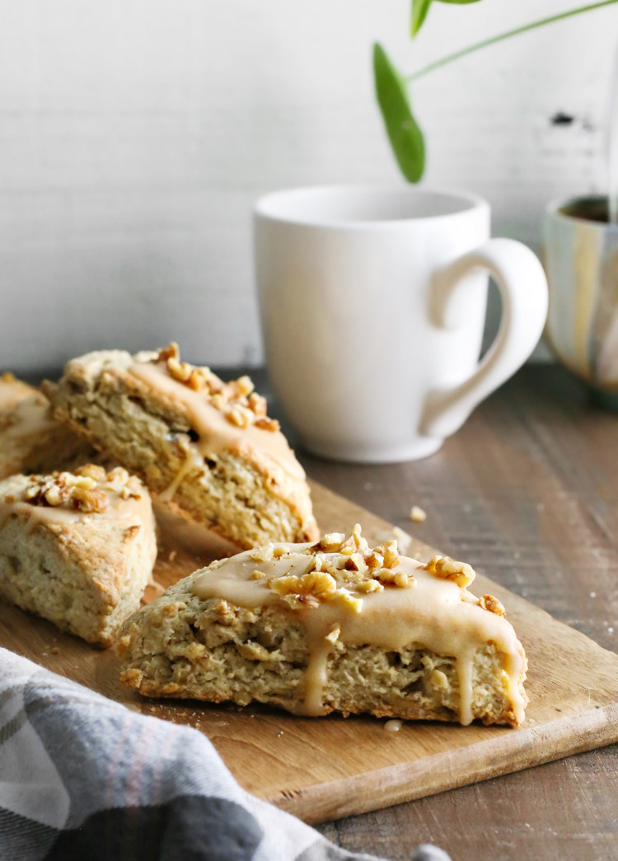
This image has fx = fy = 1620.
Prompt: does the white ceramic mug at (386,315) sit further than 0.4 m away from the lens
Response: Yes

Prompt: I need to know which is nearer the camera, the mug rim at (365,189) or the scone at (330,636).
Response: The scone is closest.

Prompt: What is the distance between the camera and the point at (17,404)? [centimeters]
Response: 55.7 cm or so.

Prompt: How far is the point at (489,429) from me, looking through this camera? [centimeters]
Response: Looks like 66.2 cm.

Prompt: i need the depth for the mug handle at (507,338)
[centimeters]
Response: Looks like 58.4 cm.

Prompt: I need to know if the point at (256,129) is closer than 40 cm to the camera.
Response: No

